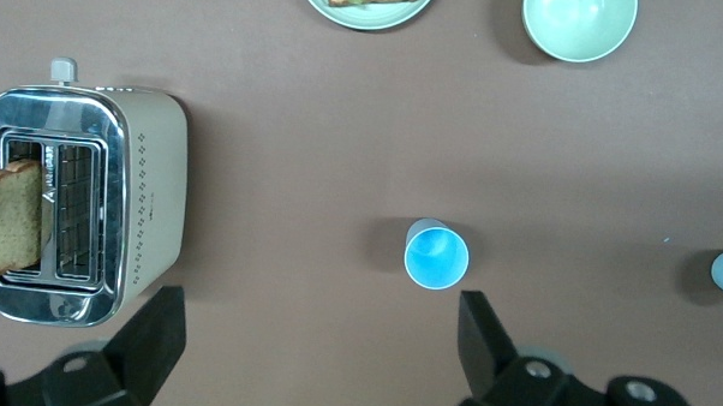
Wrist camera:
From fingertips to the toaster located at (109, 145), what's the distance, in mm?
Answer: 380 millimetres
